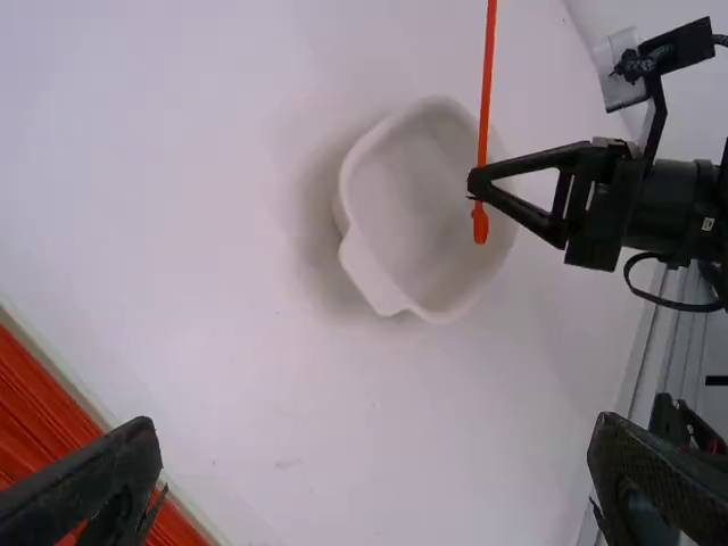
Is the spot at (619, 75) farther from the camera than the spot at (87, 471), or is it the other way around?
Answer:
spot at (619, 75)
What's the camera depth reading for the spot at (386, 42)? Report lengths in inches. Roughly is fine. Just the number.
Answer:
16
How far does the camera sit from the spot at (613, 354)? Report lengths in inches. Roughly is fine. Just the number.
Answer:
22
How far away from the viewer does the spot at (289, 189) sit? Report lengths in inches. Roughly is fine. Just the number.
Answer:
12
